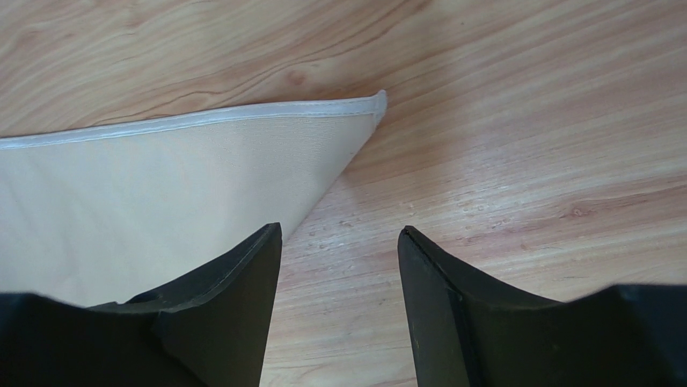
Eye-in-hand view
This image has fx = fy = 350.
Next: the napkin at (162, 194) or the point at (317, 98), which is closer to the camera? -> The point at (317, 98)
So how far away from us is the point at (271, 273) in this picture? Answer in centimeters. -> 13.1 centimetres
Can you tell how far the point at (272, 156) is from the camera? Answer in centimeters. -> 20.0 centimetres
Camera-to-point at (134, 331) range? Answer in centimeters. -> 4.8 centimetres
